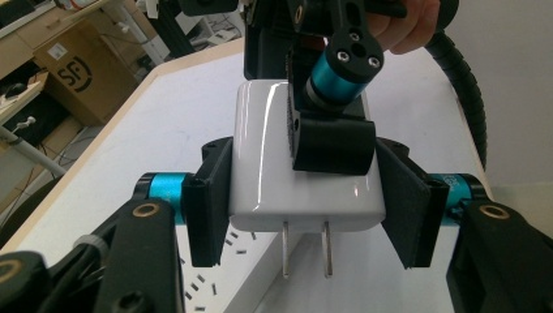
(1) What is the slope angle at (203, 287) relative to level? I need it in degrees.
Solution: 2 deg
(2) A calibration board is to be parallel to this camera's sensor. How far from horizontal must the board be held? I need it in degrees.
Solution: 49 deg
